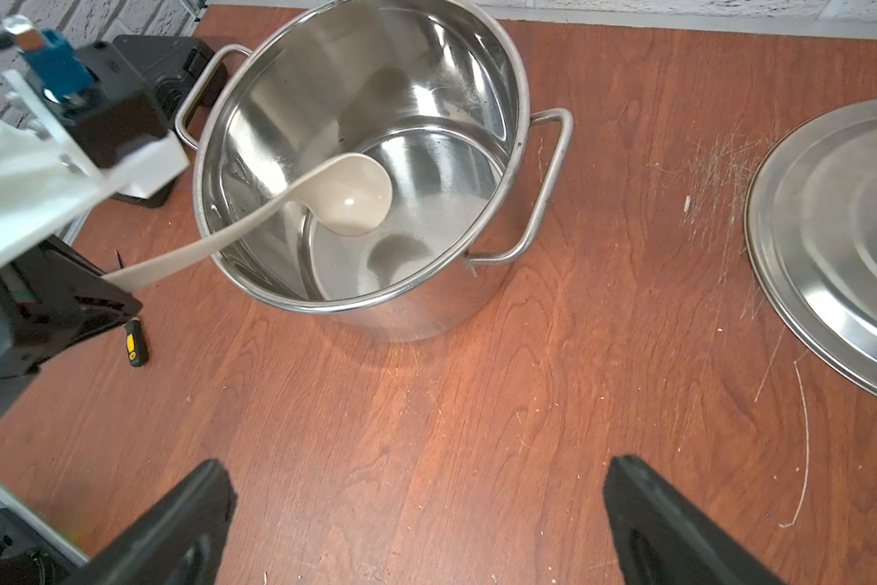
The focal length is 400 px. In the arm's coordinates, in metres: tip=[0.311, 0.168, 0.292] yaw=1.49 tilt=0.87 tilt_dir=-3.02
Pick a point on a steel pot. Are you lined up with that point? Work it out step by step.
Steel pot: at (391, 76)
Going straight down, the gripper lands at: (496, 443)
Gap right in the image ≈ -0.079 m
Gap up in the image ≈ 0.325 m
Image right, in the arm's axes = (cos(yaw), sin(yaw)) = (cos(1.49), sin(1.49)) = (0.081, 0.997)
Image up, in the arm's axes = (-sin(yaw), cos(yaw)) = (-0.997, 0.081)
Move = gap right × image right + gap up × image up = -0.079 × (0.081, 0.997) + 0.325 × (-0.997, 0.081) = (-0.330, -0.052) m
Target = tip + move = (0.311, 0.168) + (-0.330, -0.052) = (-0.019, 0.116) m
Length of the move = √((-0.330)² + (-0.052)²) = 0.334 m
Lined up (within 0.02 m)? 0.334 ≥ 0.02, so no
